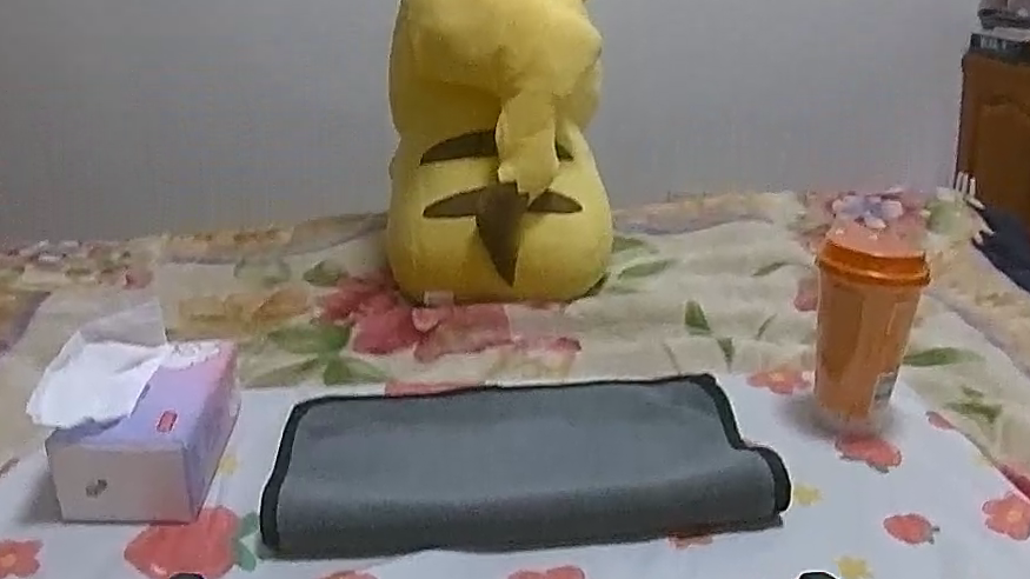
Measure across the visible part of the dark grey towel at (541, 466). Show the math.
True size ≈ 29.2 cm
Edge pixels: (268, 482), (777, 454)
Size in pixels = √((777 - 268)² + (482 - 454)²) = 510 px
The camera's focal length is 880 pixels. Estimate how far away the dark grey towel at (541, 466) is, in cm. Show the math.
Distance from the camera = focal length · true size / size in pixels = 880 · 29.2 / 510 = 50.4 cm
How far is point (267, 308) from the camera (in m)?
0.87
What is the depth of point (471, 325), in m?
0.80
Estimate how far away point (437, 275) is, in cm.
83.6
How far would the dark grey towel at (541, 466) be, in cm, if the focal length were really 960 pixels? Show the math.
Distance from the camera = focal length · true size / size in pixels = 960 · 29.2 / 510 = 55.0 cm
